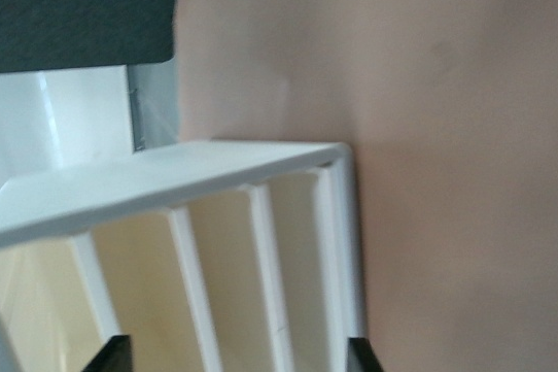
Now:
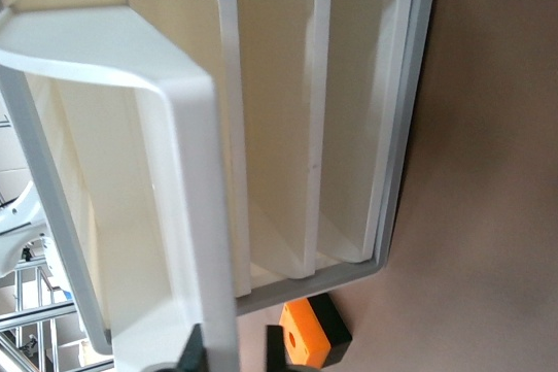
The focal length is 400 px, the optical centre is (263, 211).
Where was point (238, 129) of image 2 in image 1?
[203, 314]
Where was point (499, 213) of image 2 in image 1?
[456, 352]
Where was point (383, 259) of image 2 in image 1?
out of view
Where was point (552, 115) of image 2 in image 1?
[472, 268]
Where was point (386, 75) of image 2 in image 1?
[329, 235]
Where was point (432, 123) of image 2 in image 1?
[378, 270]
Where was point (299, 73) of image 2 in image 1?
[251, 250]
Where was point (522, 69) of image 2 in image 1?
[437, 230]
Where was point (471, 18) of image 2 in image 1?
[386, 187]
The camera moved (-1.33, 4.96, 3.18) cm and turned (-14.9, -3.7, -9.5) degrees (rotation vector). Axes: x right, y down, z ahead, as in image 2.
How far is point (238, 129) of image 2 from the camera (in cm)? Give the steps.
Match in image 1: (203, 314)
Lens distortion: small
With the camera's turn undone = (203, 314) rotated by (14.9, 3.7, 9.5) degrees = (223, 199)
Disparity in y = 199 - 129 = 70 px
Pixels from centre = 199 - 211 = -12 px
Depth = (focal length * move down - pixels from centre * move ahead) / disparity = (400 * 4.96 - (-12) * 3.18) / 70 = (1984 - (-38.16)) / 70 = 2022.16 / 70 = 28.9 cm
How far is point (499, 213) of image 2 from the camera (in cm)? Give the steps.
Match in image 1: (456, 352)
Lens distortion: small
With the camera's turn undone = (456, 352) rotated by (14.9, 3.7, 9.5) degrees = (458, 276)
Disparity in y = 276 - 213 = 63 px
Pixels from centre = 276 - 211 = 65 px
Depth = (focal length * move down - pixels from centre * move ahead) / disparity = (400 * 4.96 - 65 * 3.18) / 63 = (1984 - 206.7) / 63 = 1777.3 / 63 = 28.2 cm
